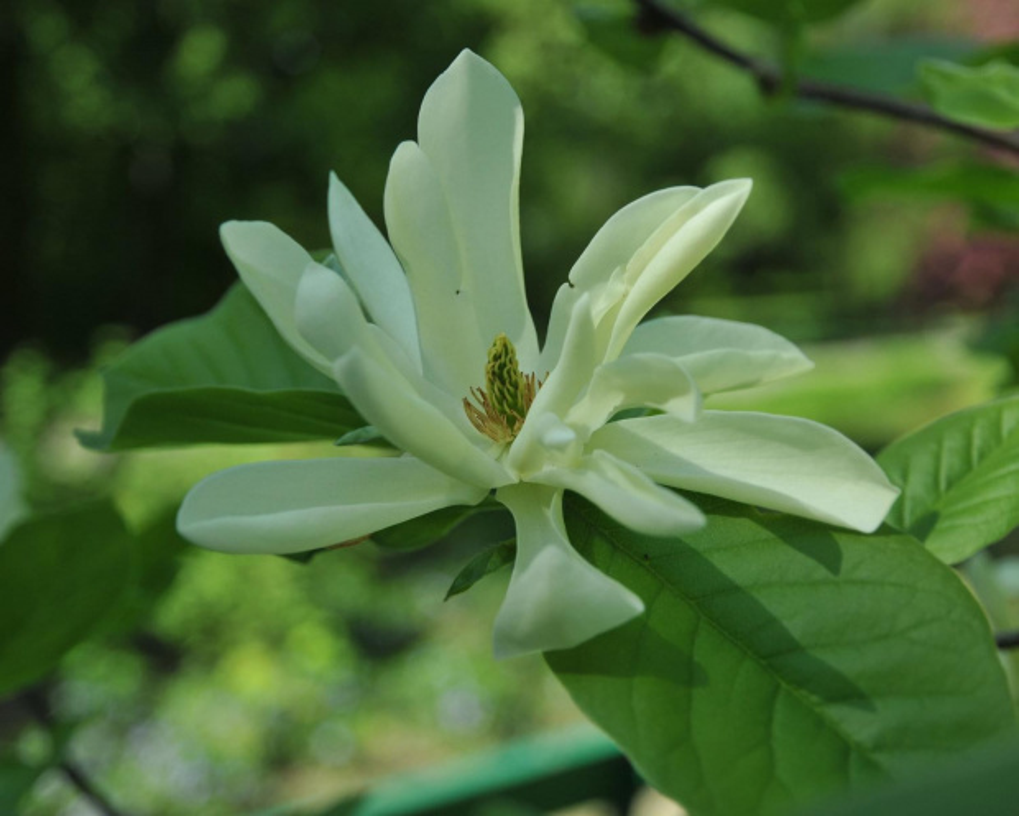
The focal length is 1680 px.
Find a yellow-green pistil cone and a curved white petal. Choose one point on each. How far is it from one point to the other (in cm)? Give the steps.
Yellow-green pistil cone: pixel (502, 394), depth ≈ 42.8 cm
Curved white petal: pixel (480, 190), depth ≈ 41.9 cm
Offset in the image plane ≈ 5.1 cm
Depth offset = 42.8 − 41.9 = 0.9 cm
Straight-line distance = √(offset in the image plane² + depth offset²) = √(5.1² + 0.9²) = 5.2 cm
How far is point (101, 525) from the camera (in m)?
0.508
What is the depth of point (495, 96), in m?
0.409
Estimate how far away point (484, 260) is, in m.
0.426
